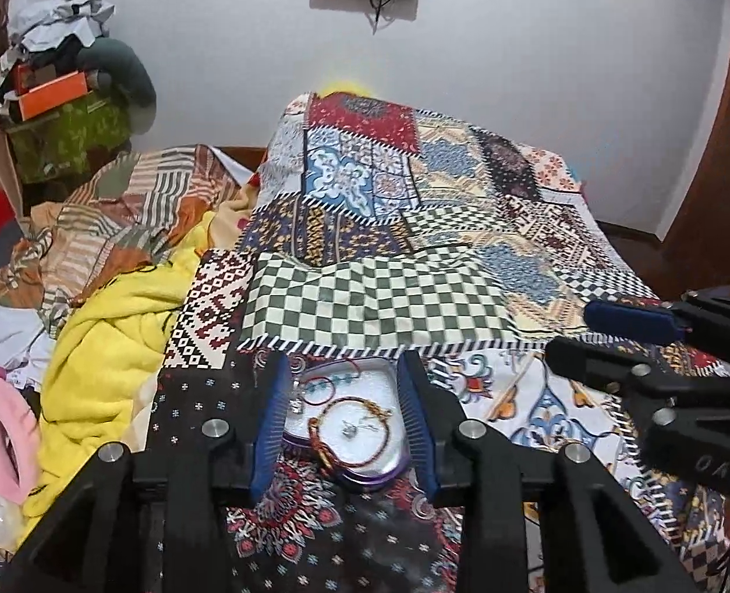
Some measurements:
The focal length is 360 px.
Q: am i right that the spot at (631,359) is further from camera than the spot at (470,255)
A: no
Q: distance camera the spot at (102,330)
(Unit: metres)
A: 0.311
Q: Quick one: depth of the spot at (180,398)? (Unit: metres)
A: 0.259
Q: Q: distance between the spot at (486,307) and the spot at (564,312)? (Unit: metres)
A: 0.115
